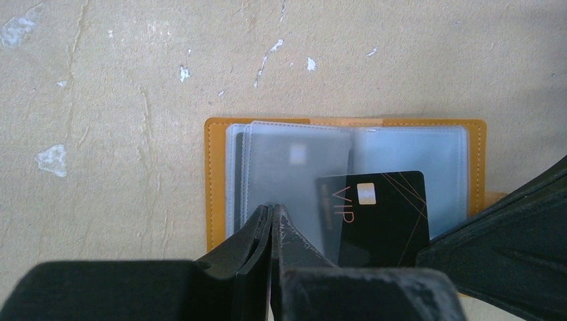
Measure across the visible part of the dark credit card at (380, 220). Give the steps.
Actual size ≈ 5.2 cm
Edge pixels: (322, 224), (426, 217)
Apparent size = √((426 − 322)² + (224 − 217)²) = 104 px
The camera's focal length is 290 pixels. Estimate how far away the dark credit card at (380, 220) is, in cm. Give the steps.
Distance = focal length × actual size / apparent size = 290 × 5.2 / 104 = 14.5 cm
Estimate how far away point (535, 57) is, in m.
0.175
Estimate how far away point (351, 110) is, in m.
0.167
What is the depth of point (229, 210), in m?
0.162
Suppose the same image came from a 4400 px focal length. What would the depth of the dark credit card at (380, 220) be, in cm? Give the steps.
Distance = focal length × actual size / apparent size = 4400 × 5.2 / 104 = 220.0 cm
